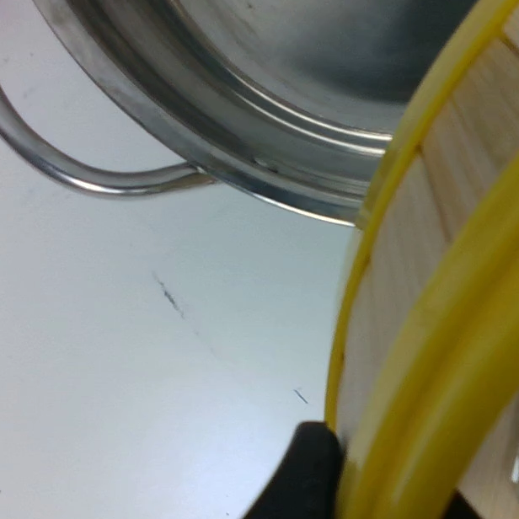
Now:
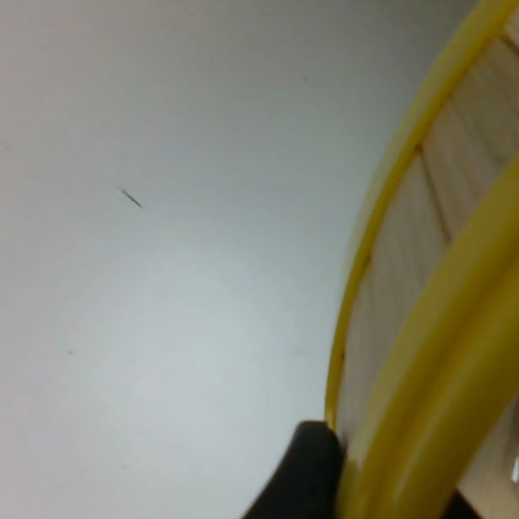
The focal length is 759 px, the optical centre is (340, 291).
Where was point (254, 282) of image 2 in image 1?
hidden
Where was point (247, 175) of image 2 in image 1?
hidden
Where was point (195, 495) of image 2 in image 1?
out of view
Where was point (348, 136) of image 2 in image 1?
hidden
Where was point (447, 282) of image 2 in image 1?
moved
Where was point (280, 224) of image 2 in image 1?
hidden
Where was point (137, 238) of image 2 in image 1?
hidden
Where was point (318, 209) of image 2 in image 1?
hidden
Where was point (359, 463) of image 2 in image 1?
on the gripper
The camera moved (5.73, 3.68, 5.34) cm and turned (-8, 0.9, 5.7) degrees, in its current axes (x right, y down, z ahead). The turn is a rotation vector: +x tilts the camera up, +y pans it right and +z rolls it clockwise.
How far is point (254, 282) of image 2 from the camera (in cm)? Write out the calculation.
In image 1: hidden, so can't triangulate
Depth ≈ 26.4 cm
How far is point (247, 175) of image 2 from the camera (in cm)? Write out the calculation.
In image 1: hidden, so can't triangulate
Depth ≈ 25.4 cm
